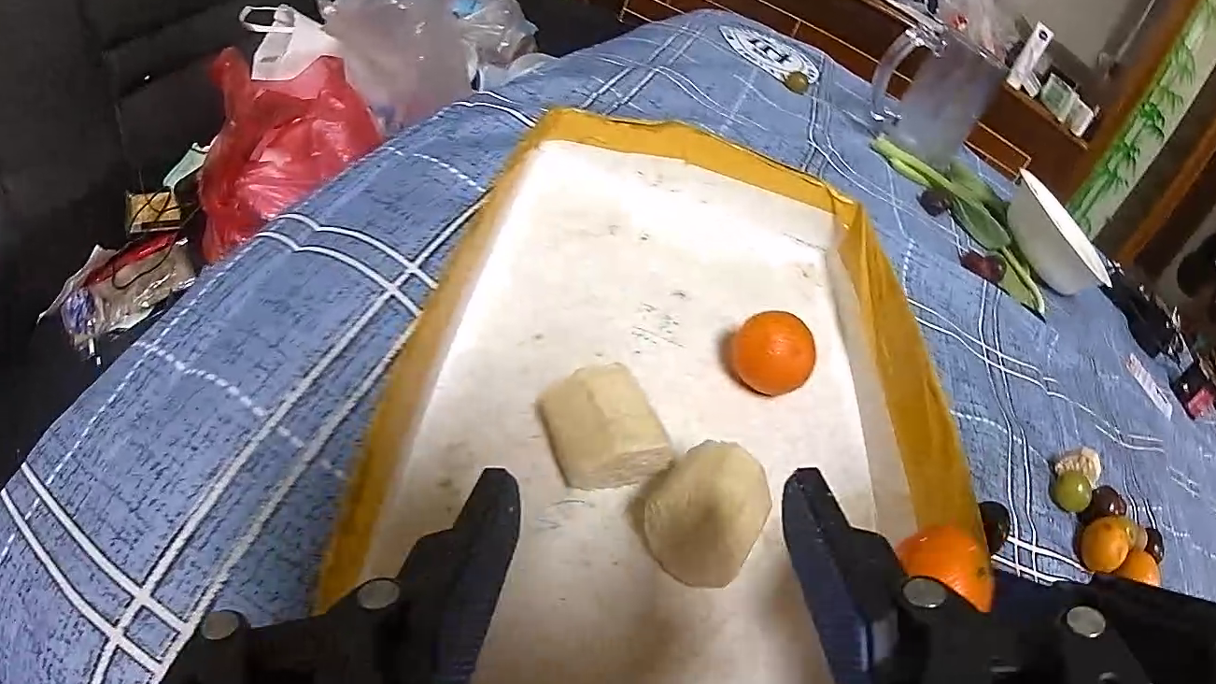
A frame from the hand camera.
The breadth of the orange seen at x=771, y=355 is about 1.4in.
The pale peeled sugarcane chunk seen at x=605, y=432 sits 6.8in from the camera.
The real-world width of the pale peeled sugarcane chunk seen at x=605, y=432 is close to 1.4in.
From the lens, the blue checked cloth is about 4.7in away.
